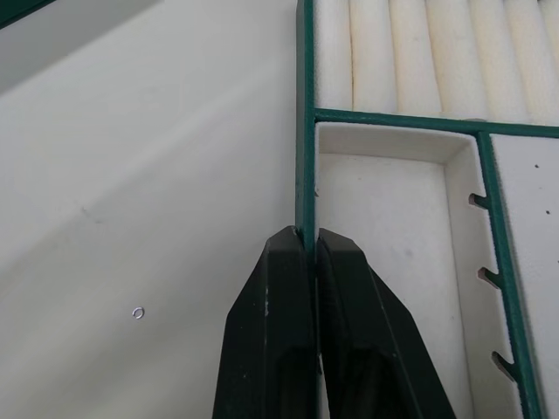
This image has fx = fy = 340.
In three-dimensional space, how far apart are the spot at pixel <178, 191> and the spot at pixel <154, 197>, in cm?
Close to 0.8 centimeters.
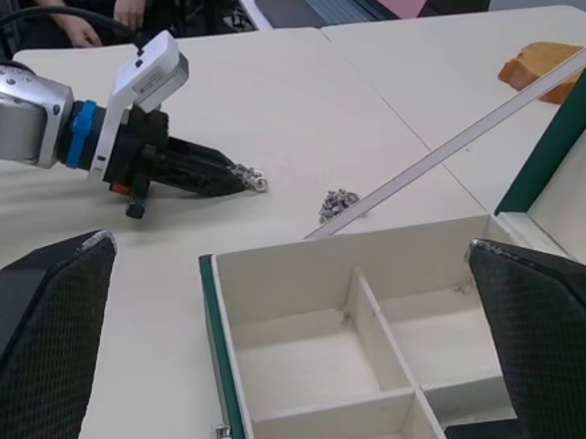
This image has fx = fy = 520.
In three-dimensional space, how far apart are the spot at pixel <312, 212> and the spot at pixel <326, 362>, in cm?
Close to 13.4 centimeters.
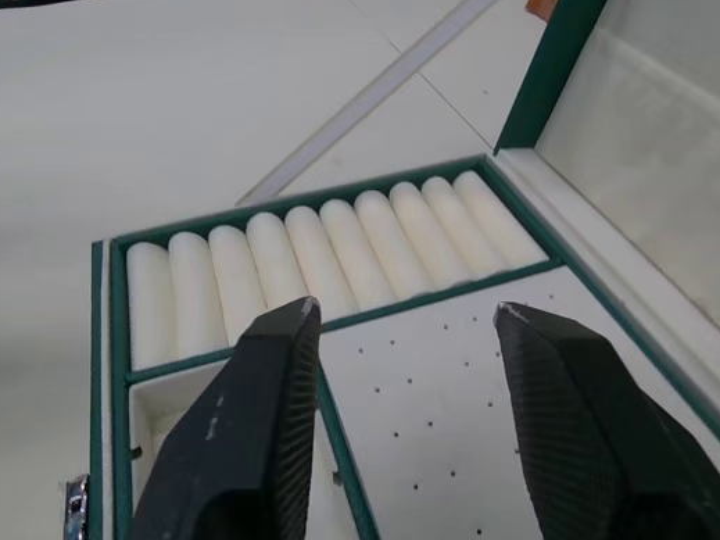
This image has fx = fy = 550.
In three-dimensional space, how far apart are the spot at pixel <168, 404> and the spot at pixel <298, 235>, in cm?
Close to 7.6 centimeters.
